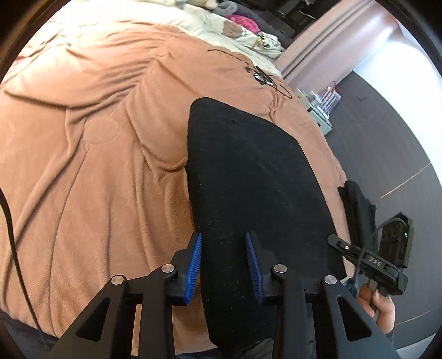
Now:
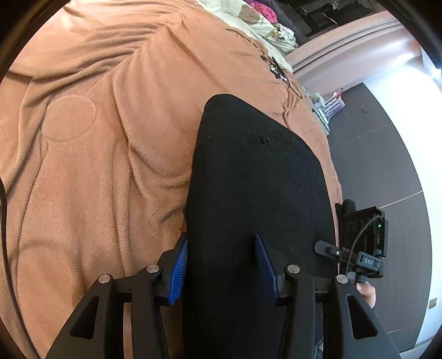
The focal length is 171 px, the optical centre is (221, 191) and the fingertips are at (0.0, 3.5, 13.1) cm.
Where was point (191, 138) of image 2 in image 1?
[183, 137]
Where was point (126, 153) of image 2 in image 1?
[140, 148]
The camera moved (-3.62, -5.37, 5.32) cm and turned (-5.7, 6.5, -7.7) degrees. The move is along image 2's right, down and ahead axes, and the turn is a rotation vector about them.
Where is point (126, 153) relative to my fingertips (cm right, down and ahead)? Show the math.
Match in image 1: (140, 148)
Lens distortion: too large to triangulate
Estimated depth ≈ 11.1 cm
Right of the camera ≈ -7.1 cm
Down from the camera ≈ -2.8 cm
Offset = (right, down, depth) - fingertips = (-7.1, -2.8, 11.1) - (0.0, 3.5, 13.1) = (-7.1, -6.3, -2.0) cm
Between the fingers? no
